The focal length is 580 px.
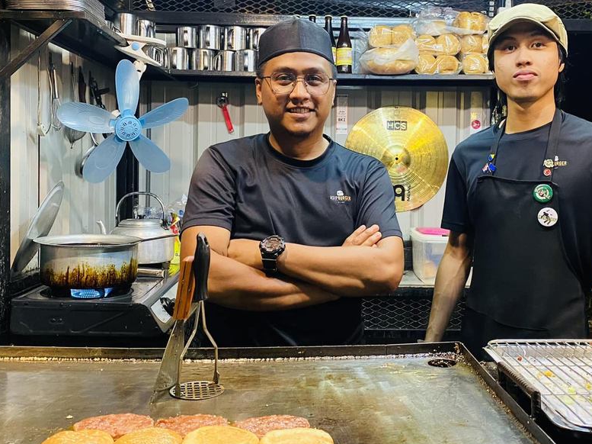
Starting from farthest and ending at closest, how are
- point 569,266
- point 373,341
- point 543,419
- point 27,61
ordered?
1. point 373,341
2. point 27,61
3. point 569,266
4. point 543,419

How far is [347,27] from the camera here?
4.43 m

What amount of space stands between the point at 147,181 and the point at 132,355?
322 centimetres

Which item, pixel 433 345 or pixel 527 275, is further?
pixel 527 275

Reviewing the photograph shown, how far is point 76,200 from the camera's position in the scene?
3868mm

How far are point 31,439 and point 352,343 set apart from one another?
1204 mm

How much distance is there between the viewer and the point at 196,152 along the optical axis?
480 cm

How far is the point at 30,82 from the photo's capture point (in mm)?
3150

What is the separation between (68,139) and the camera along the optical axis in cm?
368

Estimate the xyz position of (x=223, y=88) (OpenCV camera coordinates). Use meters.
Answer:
(-0.58, -1.09, 4.74)

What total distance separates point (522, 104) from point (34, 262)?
2.69m

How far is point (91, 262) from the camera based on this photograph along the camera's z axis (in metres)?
2.98

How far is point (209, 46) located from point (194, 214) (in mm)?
2557

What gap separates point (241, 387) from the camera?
1584 millimetres

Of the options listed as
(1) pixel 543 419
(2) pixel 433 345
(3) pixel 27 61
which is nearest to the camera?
(1) pixel 543 419

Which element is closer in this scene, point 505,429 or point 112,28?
point 505,429

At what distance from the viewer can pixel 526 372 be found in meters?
1.41

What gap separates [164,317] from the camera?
3099mm

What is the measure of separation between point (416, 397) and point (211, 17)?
367 cm

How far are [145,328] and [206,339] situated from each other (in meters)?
0.91

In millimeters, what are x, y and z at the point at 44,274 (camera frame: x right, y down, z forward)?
(-1230, 250, 3015)

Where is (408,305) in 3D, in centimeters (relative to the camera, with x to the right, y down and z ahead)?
(85, 62, 432)

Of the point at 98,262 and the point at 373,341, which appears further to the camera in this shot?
the point at 373,341
